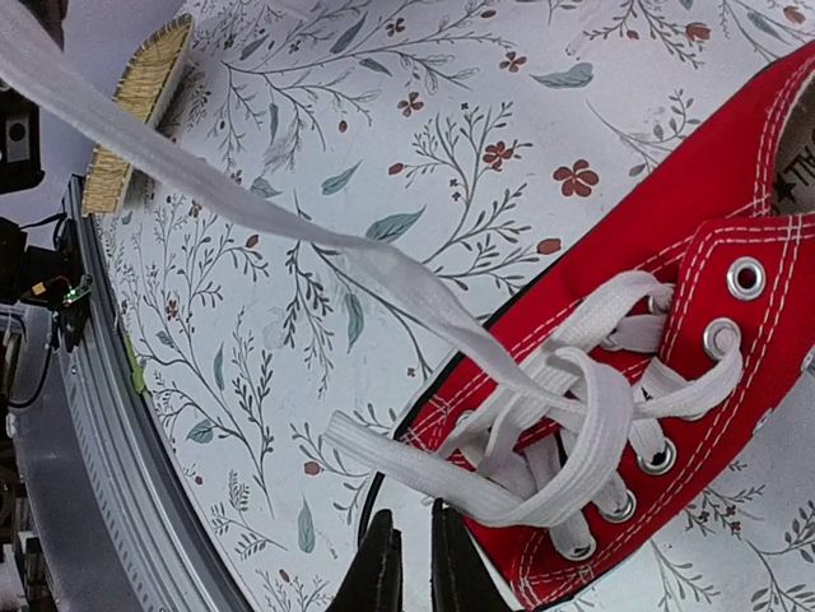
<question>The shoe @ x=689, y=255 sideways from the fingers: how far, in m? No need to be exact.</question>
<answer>Right by 0.06 m</answer>
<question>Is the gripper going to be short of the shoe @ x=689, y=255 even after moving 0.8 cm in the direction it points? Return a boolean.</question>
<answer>True</answer>
